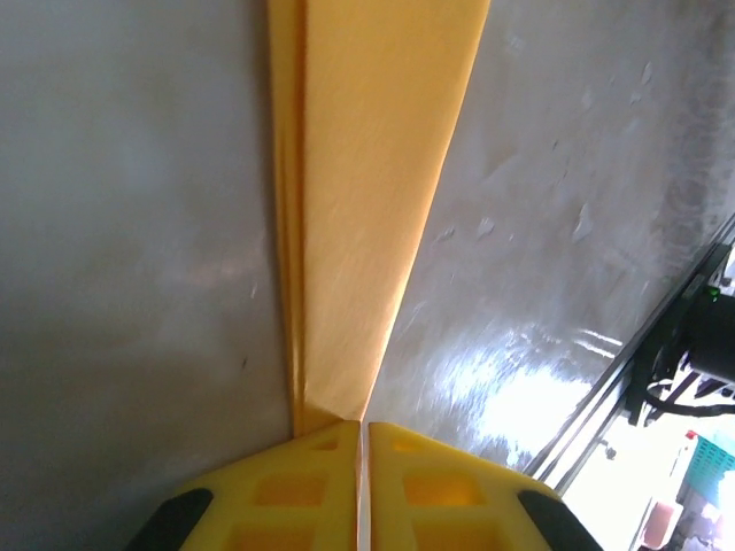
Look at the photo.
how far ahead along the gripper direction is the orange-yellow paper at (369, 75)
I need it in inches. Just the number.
0.2
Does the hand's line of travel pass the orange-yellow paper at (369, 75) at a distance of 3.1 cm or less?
no
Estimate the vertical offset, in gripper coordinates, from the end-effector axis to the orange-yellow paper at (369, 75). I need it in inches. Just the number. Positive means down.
-2.7
